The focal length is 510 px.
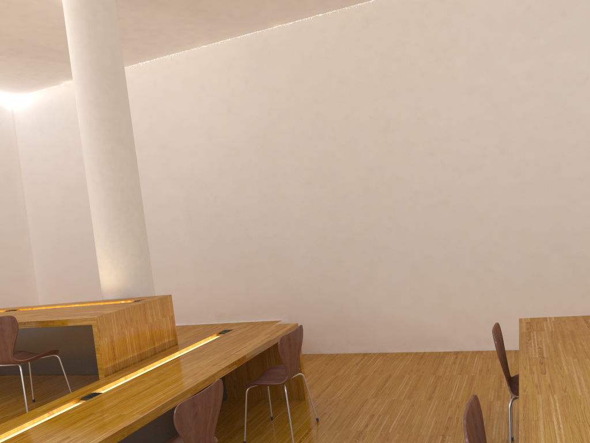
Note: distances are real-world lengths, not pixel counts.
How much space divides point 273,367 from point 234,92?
3181 millimetres

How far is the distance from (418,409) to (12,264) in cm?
562

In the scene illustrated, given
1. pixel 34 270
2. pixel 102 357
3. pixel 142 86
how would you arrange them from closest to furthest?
pixel 102 357 → pixel 142 86 → pixel 34 270

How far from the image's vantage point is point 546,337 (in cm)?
276

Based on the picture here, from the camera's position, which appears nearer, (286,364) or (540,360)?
(540,360)

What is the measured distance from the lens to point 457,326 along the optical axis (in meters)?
4.79

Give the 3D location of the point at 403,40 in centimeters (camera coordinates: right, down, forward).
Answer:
(103, -171, 485)

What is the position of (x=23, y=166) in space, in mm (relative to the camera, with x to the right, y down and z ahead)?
(-3715, -752, 6987)

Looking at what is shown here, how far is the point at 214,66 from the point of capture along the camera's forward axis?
569cm

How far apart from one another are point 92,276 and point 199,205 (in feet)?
6.21

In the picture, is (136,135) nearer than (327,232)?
No

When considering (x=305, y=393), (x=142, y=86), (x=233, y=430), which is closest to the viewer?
(x=233, y=430)

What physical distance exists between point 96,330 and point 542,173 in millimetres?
3775

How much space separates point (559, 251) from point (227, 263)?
3.34 m

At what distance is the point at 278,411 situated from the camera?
3876 millimetres

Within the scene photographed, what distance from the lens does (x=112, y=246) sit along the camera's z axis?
13.7 feet

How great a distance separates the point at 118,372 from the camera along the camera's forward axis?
10.7 feet

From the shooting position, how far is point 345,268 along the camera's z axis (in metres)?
5.20

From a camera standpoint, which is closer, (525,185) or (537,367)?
(537,367)

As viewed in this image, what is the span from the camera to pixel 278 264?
18.1ft

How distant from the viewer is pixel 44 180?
6841 mm

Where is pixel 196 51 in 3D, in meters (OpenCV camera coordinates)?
(-1.12, -1.92, 5.78)

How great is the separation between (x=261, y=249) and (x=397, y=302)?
5.13 feet
